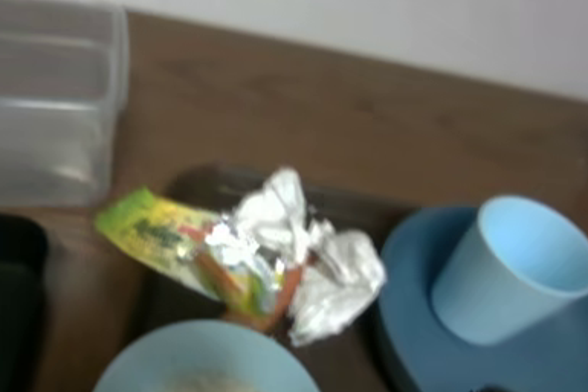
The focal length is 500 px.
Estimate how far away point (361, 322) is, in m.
0.34
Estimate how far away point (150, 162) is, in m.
0.41
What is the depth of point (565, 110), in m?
0.59
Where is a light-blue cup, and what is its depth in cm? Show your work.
Location: (520, 292)
Edge pixels: (478, 213), (537, 321)
Apparent size = √((537 - 478)² + (321 - 213)²) = 123 px
Actual size ≈ 7.6 cm
Depth = focal length · actual size / apparent size = 500 · 7.6 / 123 = 30.9 cm
